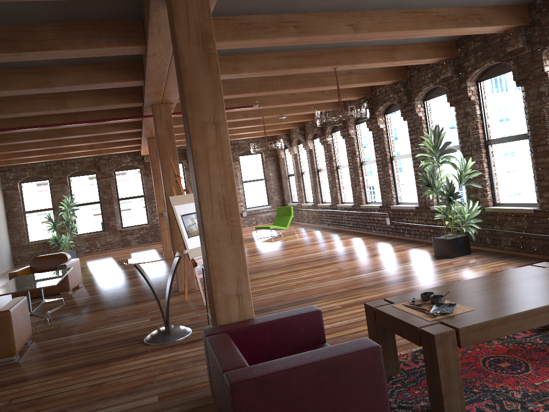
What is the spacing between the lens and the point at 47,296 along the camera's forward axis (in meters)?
9.10

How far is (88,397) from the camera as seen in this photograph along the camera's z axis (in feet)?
13.0

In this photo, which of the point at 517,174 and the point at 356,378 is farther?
the point at 517,174

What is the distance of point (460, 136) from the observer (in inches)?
309

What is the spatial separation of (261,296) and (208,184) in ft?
11.6

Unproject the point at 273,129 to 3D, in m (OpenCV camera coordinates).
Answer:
(-0.02, -1.65, 14.37)

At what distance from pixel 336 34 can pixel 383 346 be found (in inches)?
137

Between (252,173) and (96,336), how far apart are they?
12.3 metres

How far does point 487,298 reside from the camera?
3.32 meters

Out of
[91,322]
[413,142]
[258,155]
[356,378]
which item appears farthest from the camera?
[258,155]

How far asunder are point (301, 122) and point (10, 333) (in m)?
10.7

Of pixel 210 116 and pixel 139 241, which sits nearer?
pixel 210 116

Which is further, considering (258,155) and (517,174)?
(258,155)

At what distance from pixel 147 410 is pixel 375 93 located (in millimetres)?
8223

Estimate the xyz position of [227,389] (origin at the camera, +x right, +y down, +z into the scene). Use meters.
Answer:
(-0.24, 1.06, 2.45)

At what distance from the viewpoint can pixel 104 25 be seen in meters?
4.73

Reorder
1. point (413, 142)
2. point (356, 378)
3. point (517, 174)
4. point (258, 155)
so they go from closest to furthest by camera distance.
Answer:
point (356, 378) → point (517, 174) → point (413, 142) → point (258, 155)

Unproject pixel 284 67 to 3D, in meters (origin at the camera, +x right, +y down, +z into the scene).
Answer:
(0.15, -1.66, 6.79)

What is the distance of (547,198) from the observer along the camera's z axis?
6.35 metres

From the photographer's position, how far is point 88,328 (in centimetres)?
627

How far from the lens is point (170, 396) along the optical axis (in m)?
3.76

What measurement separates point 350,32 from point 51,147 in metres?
8.58

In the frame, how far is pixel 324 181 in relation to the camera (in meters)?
14.2
